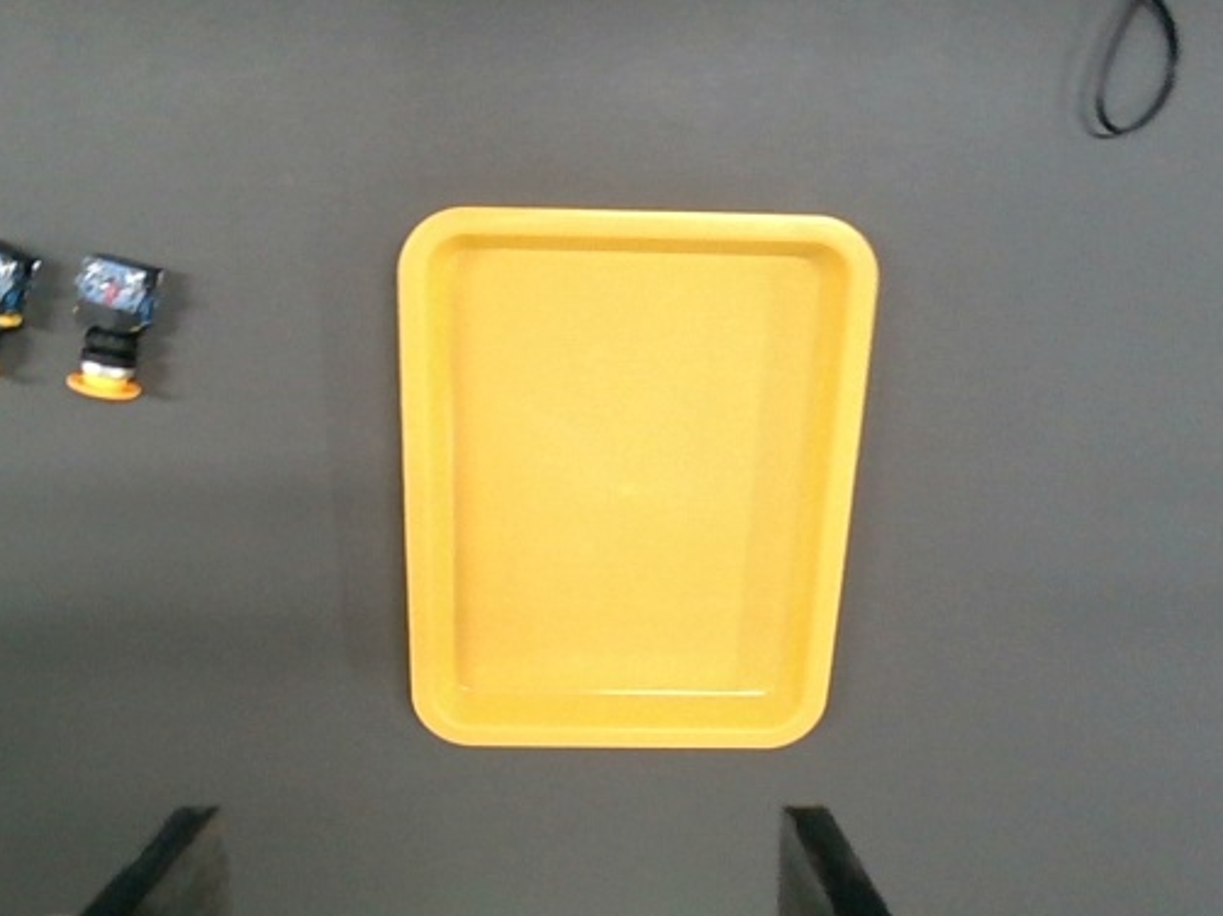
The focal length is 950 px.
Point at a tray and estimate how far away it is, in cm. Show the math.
Pixel: (634, 383)
Edge pixels: (629, 744), (639, 213)
Apparent size = sqrt((639 - 629)^2 + (744 - 213)^2) = 531 px
True size: about 33.0 cm
Distance = focal length * true size / apparent size = 950 * 33.0 / 531 = 59.0 cm
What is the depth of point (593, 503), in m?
0.589
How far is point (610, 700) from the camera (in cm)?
62.8
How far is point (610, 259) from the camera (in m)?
0.544
